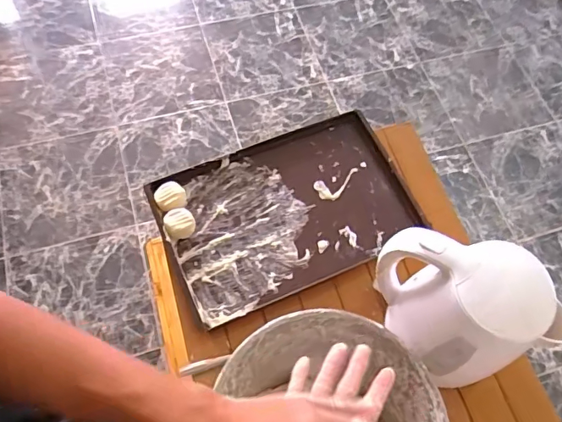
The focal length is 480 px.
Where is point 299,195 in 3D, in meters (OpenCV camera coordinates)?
(0.028, -0.024, 0.729)

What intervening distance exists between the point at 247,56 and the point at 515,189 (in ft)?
3.51

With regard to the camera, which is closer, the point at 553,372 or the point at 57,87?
the point at 553,372

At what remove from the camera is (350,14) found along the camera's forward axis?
192.1cm

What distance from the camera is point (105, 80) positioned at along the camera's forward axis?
5.606 feet

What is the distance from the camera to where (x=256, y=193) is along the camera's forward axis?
0.72m

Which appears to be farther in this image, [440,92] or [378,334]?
[440,92]

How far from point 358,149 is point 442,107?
1.12 m

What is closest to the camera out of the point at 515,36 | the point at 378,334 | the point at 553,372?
the point at 378,334

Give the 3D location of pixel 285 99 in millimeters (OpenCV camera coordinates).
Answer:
(17, -404, 1736)

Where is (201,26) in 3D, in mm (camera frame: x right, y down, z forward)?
(-305, -709, 1842)

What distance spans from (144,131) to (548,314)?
1.43 meters

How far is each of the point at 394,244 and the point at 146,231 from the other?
3.632 feet

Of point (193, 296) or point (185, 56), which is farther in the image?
point (185, 56)

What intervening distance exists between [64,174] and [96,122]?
0.741 feet

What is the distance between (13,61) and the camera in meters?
1.73

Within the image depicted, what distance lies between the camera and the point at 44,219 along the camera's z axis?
1.49 m

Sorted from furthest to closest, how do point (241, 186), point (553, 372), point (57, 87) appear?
point (57, 87)
point (553, 372)
point (241, 186)

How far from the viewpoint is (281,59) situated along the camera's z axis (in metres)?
1.80

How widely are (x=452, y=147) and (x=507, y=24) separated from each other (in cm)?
67.2

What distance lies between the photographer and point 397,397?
0.60m

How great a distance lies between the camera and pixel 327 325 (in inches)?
23.21

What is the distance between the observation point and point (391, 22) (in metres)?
1.90
